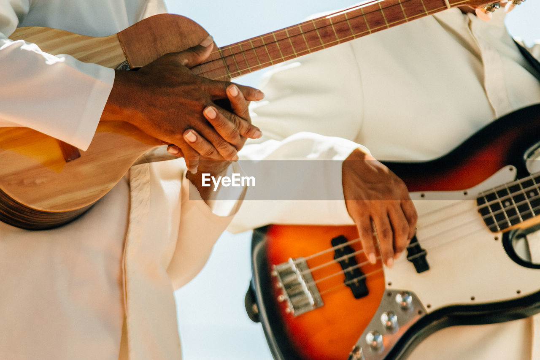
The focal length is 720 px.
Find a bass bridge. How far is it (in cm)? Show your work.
Pixel: (297, 286)
Opposite edges: (286, 262), (308, 311)
Apparent size = sqrt((308 - 286)**2 + (311 - 262)**2) = 54 px
Physical size ~ 7.6 cm
Depth = focal length * physical size / apparent size = 720 * 7.6 / 54 = 101.3 cm
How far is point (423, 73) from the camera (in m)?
1.160
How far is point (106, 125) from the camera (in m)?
0.830
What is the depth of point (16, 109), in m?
0.754
